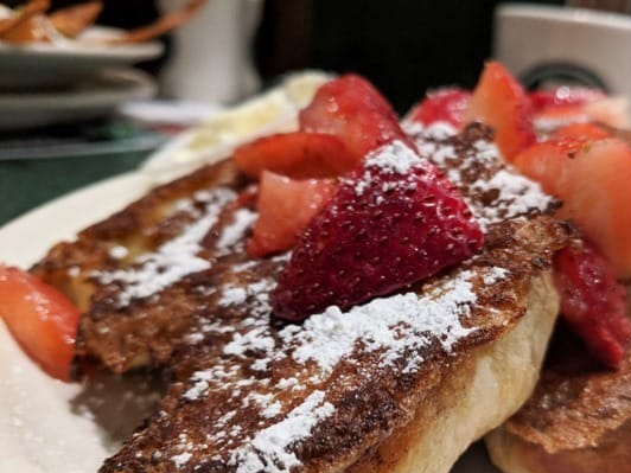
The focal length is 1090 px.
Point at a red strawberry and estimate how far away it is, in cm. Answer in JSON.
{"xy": [376, 236], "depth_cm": 20.9}
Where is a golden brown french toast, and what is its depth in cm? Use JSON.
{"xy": [303, 390], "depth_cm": 19.3}
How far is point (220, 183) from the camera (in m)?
0.273
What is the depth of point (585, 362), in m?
0.230
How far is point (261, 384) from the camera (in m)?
0.197
